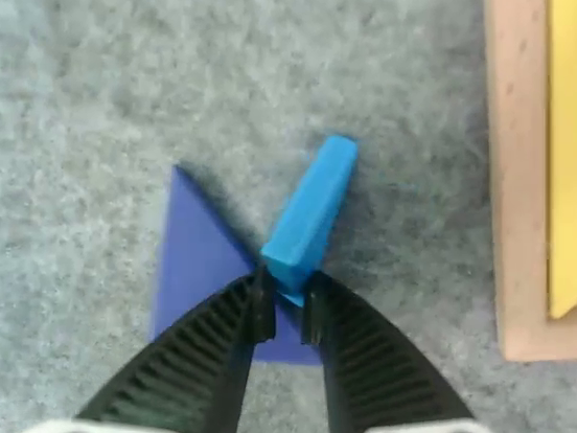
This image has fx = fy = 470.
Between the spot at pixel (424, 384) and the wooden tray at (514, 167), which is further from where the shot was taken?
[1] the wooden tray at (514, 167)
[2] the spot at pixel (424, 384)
1
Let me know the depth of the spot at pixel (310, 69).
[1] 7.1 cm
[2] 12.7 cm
2
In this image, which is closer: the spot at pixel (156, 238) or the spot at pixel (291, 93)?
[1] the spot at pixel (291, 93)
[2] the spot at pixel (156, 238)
1
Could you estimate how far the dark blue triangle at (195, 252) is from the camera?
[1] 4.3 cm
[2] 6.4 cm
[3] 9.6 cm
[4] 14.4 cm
4
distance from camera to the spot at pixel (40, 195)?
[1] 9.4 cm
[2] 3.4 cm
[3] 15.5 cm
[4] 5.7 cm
3
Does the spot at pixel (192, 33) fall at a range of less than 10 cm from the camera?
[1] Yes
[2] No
2
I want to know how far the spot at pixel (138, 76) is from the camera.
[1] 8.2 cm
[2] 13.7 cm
2
